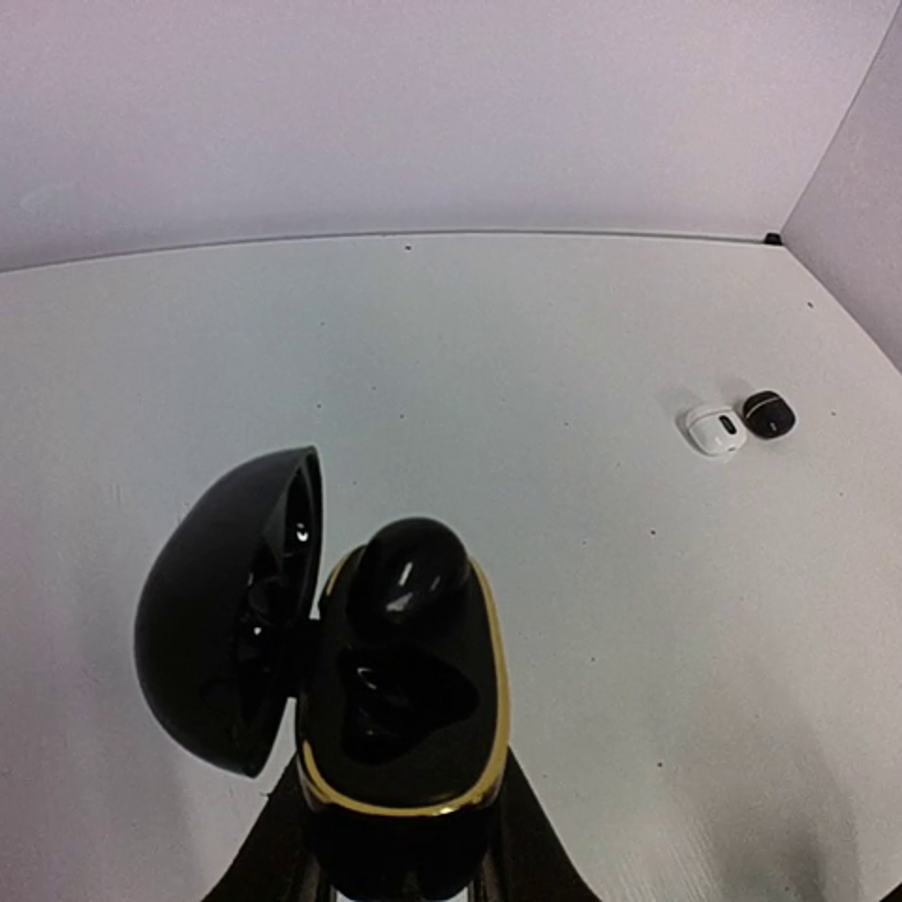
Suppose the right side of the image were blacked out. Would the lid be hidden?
no
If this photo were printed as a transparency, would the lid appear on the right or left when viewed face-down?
right
